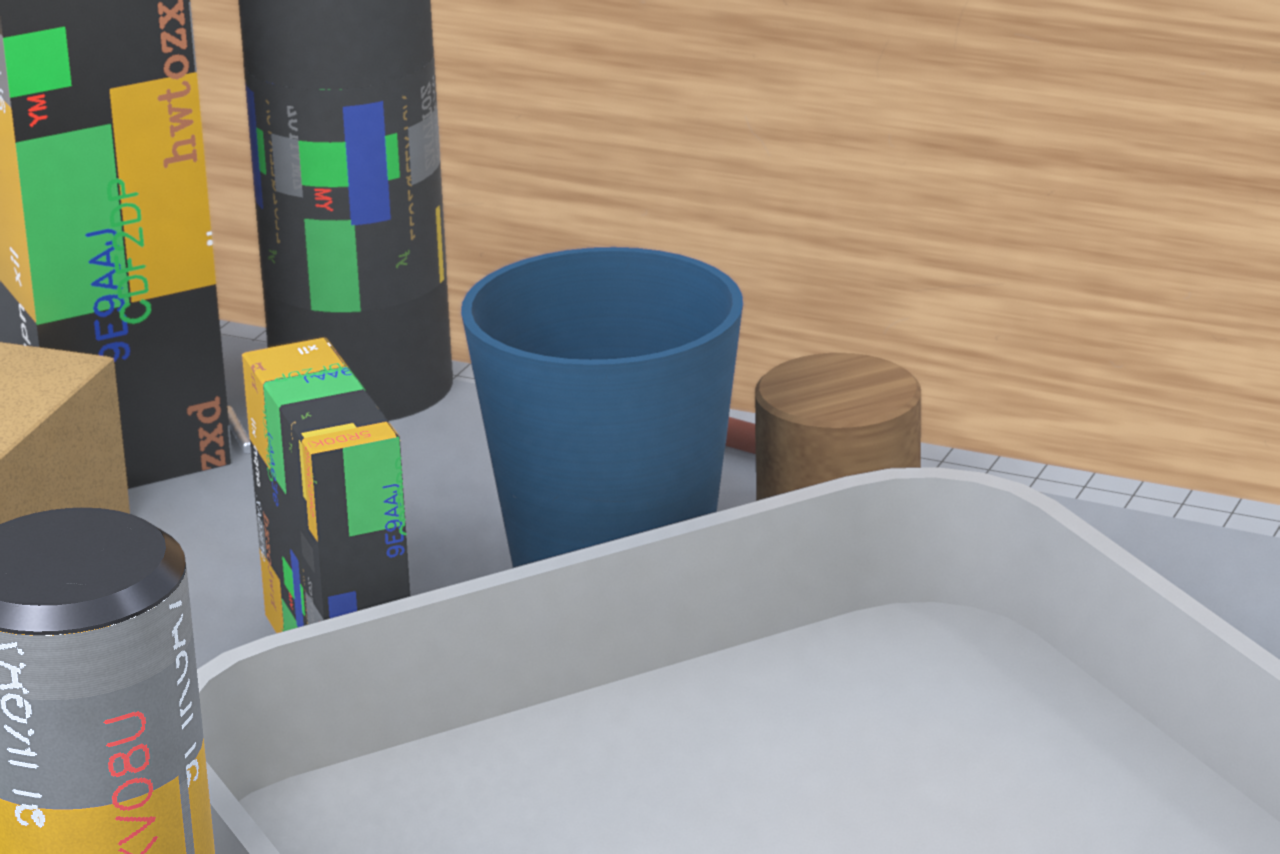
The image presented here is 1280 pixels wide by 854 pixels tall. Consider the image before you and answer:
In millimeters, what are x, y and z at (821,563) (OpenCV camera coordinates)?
(51, 39, 981)

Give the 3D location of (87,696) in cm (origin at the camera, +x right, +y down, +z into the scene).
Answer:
(-11.9, 5.8, 74.9)

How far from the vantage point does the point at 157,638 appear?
754 millimetres

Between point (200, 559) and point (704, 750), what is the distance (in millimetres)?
191

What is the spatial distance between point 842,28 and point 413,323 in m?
0.40

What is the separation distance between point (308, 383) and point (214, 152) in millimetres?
682

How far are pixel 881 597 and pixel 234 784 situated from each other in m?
0.20

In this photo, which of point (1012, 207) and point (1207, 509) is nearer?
point (1207, 509)

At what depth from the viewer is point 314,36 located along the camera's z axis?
1058 millimetres

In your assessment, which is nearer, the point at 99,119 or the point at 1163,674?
the point at 1163,674

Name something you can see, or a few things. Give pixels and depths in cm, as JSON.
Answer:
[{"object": "cup", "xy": [602, 416], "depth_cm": 95.1}]

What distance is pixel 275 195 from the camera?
109.0 centimetres

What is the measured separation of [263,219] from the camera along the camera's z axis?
3.613 ft

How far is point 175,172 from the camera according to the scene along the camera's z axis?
1.04 m

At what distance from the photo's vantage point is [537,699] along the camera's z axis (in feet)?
3.12

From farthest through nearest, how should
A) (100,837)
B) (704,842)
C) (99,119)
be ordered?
(99,119) > (704,842) > (100,837)

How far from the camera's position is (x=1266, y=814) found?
893 mm

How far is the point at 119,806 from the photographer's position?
76.3 cm
